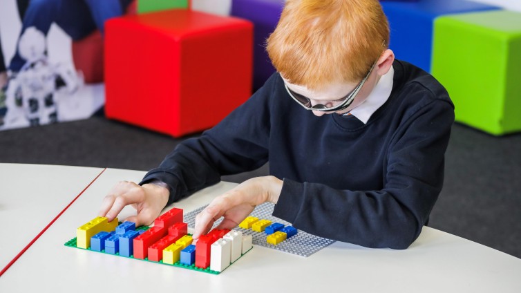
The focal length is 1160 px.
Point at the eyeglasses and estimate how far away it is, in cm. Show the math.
Pixel: (323, 107)
Edges: (298, 104), (363, 86)
Size in pixels = √((363 - 298)² + (104 - 86)²) = 67 px
Actual size ≈ 9.4 cm
Depth = focal length · actual size / size in pixels = 1160 · 9.4 / 67 = 162.7 cm
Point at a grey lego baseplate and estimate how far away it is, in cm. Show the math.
Pixel: (260, 238)
Edges: (186, 213), (332, 242)
Size in pixels = √((332 - 186)² + (242 - 213)²) = 149 px
Actual size ≈ 20.7 cm
Depth = focal length · actual size / size in pixels = 1160 · 20.7 / 149 = 161.2 cm
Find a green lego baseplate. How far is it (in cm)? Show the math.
Pixel: (146, 259)
Edges: (64, 244), (237, 260)
Size in pixels = √((237 - 64)² + (260 - 244)²) = 174 px
Actual size ≈ 23.7 cm
Depth = focal length · actual size / size in pixels = 1160 · 23.7 / 174 = 158.0 cm
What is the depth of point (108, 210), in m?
1.668
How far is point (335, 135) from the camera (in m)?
1.811
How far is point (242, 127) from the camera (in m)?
1.893
